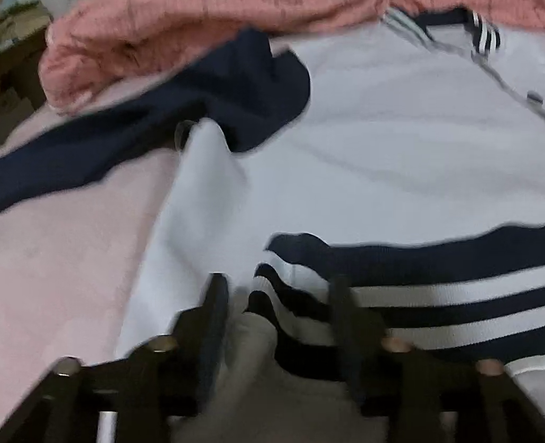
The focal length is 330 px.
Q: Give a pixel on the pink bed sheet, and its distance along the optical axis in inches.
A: column 11, row 322, 6in
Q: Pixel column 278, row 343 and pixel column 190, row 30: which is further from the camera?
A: pixel column 190, row 30
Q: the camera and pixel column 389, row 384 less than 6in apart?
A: Yes
